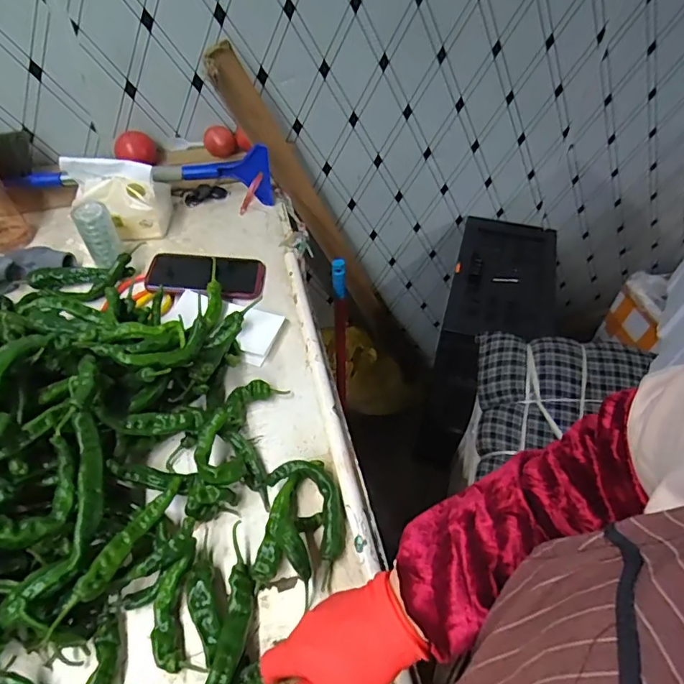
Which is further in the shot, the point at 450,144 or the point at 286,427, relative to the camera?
the point at 450,144

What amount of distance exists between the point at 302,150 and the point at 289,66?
6.66 inches

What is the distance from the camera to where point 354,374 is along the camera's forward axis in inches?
55.22

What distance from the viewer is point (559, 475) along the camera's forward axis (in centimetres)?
36.4

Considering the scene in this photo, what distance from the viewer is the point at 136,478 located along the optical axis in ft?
1.777

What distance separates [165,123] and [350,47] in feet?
1.264

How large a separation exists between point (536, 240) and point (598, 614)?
1.256 m

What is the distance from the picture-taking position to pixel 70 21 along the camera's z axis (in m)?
0.795

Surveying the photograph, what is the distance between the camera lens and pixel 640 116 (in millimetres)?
1497

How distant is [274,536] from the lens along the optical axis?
0.516m

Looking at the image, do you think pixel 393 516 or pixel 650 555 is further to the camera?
pixel 393 516

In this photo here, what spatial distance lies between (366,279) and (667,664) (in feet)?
4.176

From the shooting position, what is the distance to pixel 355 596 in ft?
1.232

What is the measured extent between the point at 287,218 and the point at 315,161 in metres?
0.274

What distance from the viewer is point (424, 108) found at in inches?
44.71

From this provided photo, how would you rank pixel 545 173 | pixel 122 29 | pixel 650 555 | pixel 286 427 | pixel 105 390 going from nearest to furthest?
1. pixel 650 555
2. pixel 105 390
3. pixel 286 427
4. pixel 122 29
5. pixel 545 173

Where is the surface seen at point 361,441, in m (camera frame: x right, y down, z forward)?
(0.057, 0.288, 1.445)

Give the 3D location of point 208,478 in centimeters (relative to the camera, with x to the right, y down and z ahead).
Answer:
(-14.1, 14.5, 52.8)

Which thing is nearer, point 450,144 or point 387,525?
point 450,144

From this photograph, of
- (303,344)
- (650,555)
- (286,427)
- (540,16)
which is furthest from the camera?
(540,16)

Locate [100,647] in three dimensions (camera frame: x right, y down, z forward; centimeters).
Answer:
(-22.2, 28.2, 46.0)

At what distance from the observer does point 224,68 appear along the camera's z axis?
0.801 metres

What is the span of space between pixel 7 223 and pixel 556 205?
1427mm
